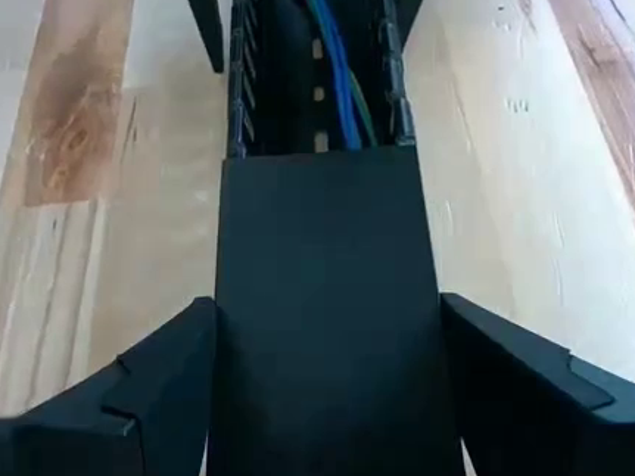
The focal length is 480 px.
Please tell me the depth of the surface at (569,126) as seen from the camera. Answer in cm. 16.9
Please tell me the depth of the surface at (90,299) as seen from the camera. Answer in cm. 15.7
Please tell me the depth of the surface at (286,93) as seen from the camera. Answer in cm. 12.8
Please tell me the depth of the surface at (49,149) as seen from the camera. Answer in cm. 18.4
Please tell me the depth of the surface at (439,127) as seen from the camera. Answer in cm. 17.3
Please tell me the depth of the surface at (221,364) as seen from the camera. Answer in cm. 9.0
